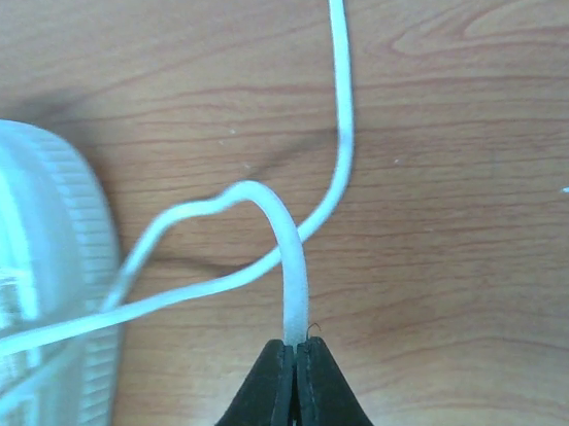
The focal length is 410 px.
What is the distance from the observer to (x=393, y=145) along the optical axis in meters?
0.15

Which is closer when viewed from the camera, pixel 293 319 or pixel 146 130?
pixel 293 319

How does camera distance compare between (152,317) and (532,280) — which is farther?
(152,317)

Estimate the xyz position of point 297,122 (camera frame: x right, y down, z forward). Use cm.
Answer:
(0.5, -3.6, 16.3)

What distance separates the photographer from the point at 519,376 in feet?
0.43

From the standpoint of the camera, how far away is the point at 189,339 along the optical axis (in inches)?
6.37

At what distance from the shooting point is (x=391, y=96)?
0.15 metres

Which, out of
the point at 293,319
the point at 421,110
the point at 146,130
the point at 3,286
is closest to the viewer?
the point at 293,319

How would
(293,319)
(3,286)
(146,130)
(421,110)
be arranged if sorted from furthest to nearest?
1. (146,130)
2. (421,110)
3. (3,286)
4. (293,319)

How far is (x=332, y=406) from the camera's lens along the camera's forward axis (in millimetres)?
60

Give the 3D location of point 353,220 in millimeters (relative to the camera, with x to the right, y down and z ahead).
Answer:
(26, 3, 152)

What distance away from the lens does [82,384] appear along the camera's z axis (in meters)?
0.15

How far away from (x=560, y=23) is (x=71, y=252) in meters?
0.20

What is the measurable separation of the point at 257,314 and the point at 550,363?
10.2 cm

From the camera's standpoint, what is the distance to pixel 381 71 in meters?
0.16

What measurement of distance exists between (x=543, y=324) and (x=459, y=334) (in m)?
0.03

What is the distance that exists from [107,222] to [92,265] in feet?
0.07

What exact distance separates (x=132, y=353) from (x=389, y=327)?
10.5 cm

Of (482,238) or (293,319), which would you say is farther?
(482,238)

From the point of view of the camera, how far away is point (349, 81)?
0.521ft

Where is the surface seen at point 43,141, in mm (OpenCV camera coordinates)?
(-96, -28, 161)

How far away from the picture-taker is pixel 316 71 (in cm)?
16.3
